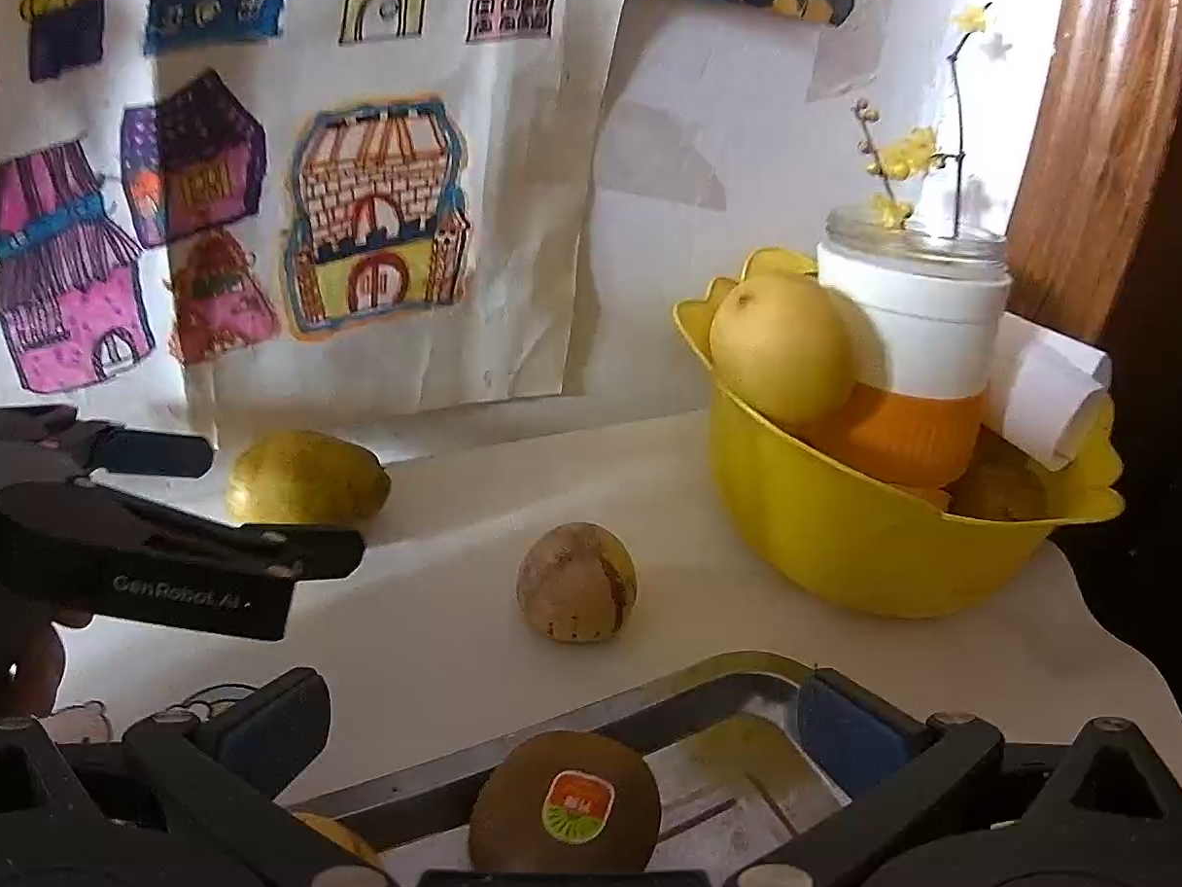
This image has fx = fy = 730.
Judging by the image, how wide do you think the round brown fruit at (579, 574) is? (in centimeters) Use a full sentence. From the image, the width of the round brown fruit at (579, 574) is estimated at 4.7 cm.
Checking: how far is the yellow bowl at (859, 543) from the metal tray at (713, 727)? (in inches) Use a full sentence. The Euclidean distance from the yellow bowl at (859, 543) to the metal tray at (713, 727) measures 3.5 in.
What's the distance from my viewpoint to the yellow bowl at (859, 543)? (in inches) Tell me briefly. The yellow bowl at (859, 543) sits 10.3 in from the camera.
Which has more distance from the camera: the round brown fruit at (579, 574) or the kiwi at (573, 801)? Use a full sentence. Comparing the round brown fruit at (579, 574) and the kiwi at (573, 801), the more distant object is the round brown fruit.
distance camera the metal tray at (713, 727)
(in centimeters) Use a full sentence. The metal tray at (713, 727) appears at a camera distance of 26.5 cm.
